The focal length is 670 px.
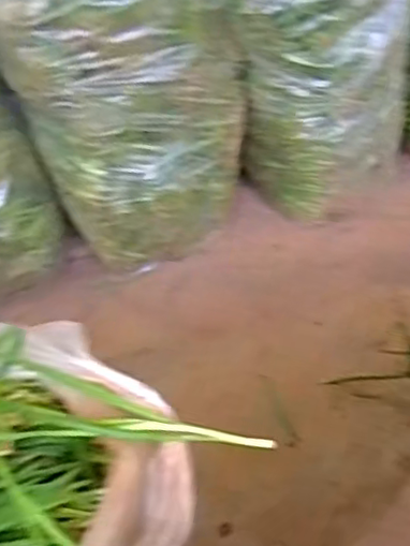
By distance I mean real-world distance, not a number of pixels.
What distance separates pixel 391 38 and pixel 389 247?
13.94 inches

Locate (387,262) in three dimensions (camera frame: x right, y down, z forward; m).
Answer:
(0.334, -0.018, 1.209)

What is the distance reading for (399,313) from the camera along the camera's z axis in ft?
3.666

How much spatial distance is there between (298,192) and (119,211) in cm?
32.0

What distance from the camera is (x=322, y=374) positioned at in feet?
3.347

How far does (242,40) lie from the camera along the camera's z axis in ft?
3.635

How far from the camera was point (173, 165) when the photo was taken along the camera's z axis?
3.713 ft

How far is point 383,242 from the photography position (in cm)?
123.8

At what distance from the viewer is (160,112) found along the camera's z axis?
1111mm

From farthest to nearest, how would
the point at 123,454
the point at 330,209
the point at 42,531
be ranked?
1. the point at 330,209
2. the point at 123,454
3. the point at 42,531

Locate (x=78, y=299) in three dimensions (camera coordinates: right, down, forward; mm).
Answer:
(-222, 51, 1225)

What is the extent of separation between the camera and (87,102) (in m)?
1.074

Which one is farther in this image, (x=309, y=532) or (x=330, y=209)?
(x=330, y=209)

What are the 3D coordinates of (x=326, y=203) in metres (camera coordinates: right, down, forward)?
(0.222, -0.124, 1.223)

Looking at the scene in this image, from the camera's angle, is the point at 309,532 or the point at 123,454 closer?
the point at 123,454

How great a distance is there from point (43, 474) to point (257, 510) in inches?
17.49

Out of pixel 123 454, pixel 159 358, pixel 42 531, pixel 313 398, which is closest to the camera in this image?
pixel 42 531

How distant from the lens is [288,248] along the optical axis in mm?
1230

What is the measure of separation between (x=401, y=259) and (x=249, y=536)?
60.5 centimetres

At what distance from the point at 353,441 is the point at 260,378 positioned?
0.617 ft

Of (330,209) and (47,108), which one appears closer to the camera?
(47,108)

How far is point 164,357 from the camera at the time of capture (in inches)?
43.34

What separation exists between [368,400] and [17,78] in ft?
2.328
